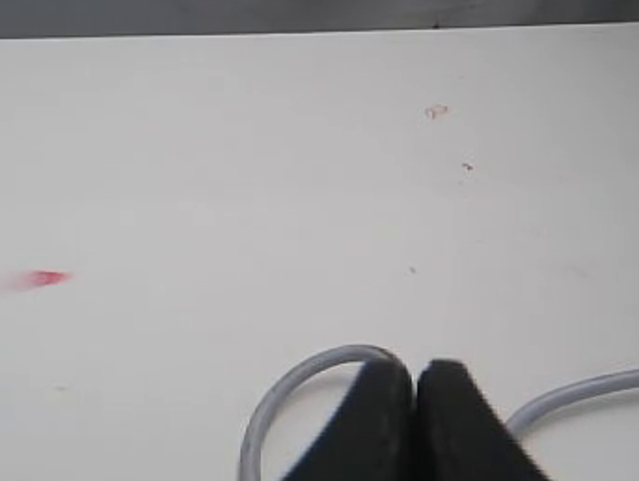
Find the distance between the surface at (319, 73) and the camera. Around 61.9 centimetres.
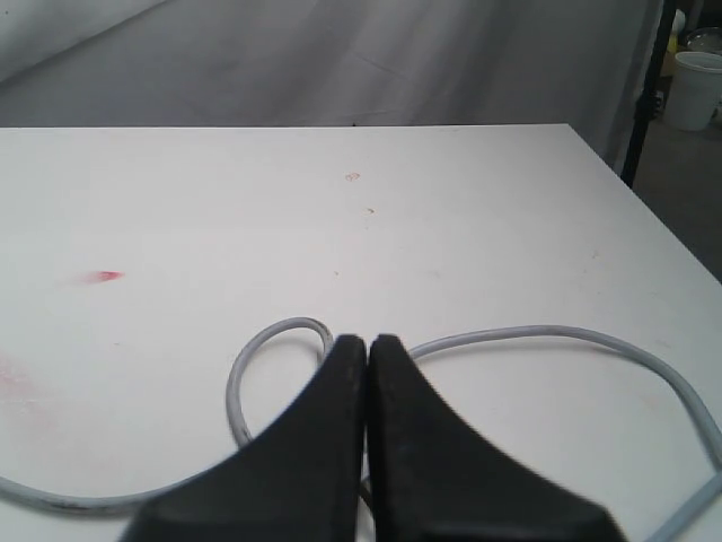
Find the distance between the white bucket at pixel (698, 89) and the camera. Around 233.6 centimetres.
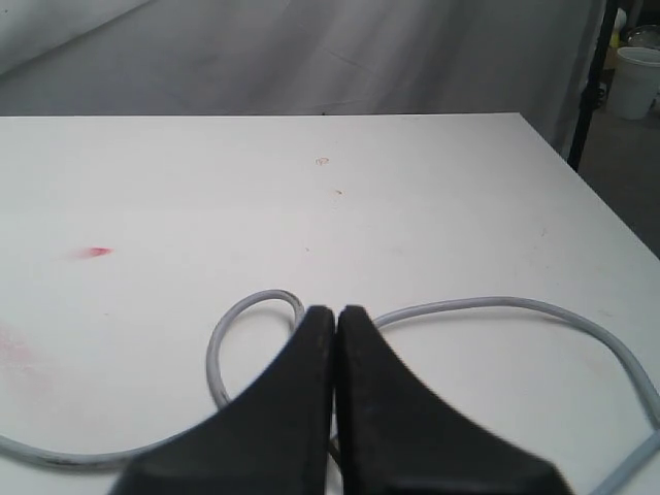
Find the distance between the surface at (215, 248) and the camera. Around 43.3 centimetres.
